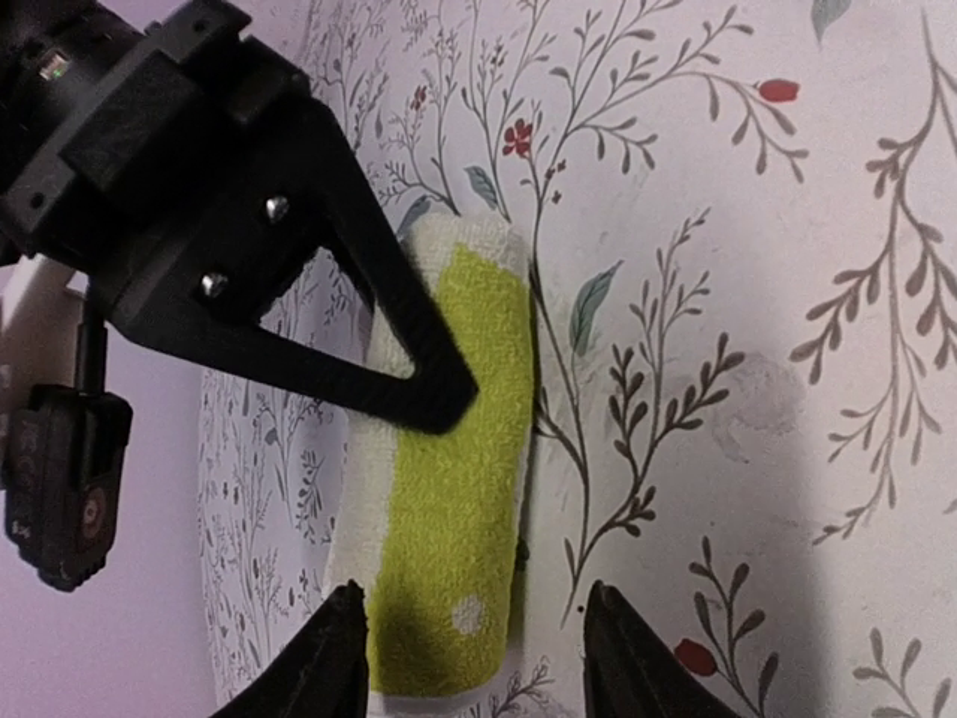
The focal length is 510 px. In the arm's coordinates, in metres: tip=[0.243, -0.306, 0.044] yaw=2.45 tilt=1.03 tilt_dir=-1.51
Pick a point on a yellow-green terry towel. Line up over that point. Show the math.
Yellow-green terry towel: pixel (426, 522)
Spot straight below the gripper: (595, 578)
Error right in the image ≈ -0.018 m
Error up in the image ≈ 0.017 m
Image right, in the arm's axes = (cos(yaw), sin(yaw)) = (cos(2.45), sin(2.45)) = (-0.770, 0.638)
Image up, in the arm's axes = (-sin(yaw), cos(yaw)) = (-0.638, -0.770)
Move = error right × image right + error up × image up = -0.018 × (-0.770, 0.638) + 0.017 × (-0.638, -0.770) = (0.003, -0.025) m
Goal = tip + move = (0.243, -0.306) + (0.003, -0.025) = (0.246, -0.331) m
Length of the move = √(0.003² + (-0.025)²) = 0.025 m
Lined up before moving (within 0.02 m)? 0.025 ≥ 0.02, so no
